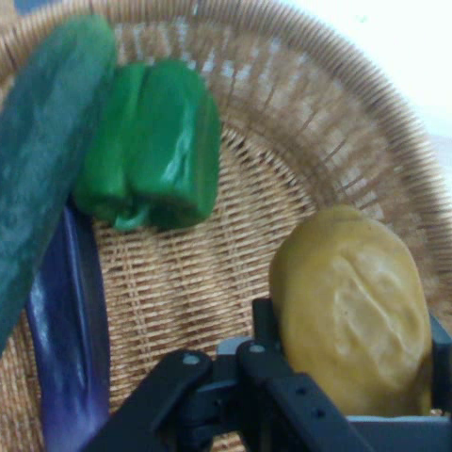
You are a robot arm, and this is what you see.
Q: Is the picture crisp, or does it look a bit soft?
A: It looks a bit soft and grainy, with a very bright patch in the upper right corner.
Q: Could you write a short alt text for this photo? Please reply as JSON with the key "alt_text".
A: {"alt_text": "A black gripper at a yellowish-brown lumpy object over a wicker basket holding a cucumber, a green bell pepper and an eggplant."}
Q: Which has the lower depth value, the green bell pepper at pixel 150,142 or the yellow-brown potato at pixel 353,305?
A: yellow-brown potato
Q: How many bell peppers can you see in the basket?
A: One
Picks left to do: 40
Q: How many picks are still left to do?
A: 40 picks
